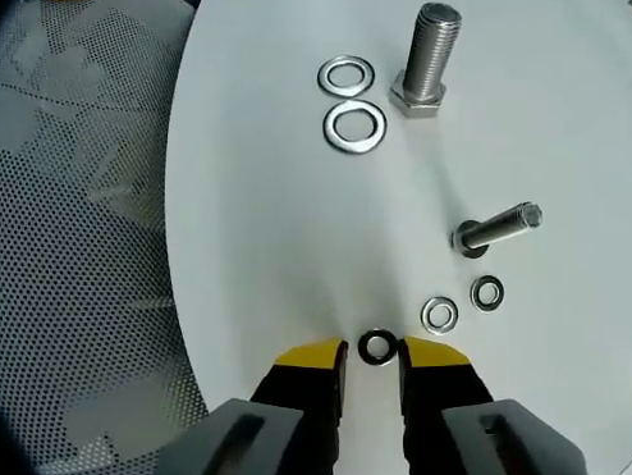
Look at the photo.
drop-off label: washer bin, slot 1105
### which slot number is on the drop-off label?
slot 1105

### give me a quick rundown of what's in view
Two metal bolts stand head-down, with several loose washers or rings around them. A gripper with yellow-tipped fingers reaches in from the bottom, with a small dark ring between the tips. Off to the left is a grey perforated or mesh material.

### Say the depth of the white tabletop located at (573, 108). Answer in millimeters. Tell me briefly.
Looks like 121 millimeters.

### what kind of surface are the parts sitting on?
They're on a smooth white surface with a curved edge.

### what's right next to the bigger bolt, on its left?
Two flat silver washers are to the left of it.

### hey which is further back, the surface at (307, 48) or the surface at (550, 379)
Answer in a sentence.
I think the surface at (307, 48).

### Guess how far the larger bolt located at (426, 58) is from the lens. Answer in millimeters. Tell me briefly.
Around 96 millimeters.

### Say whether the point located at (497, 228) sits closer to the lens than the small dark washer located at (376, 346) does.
yes

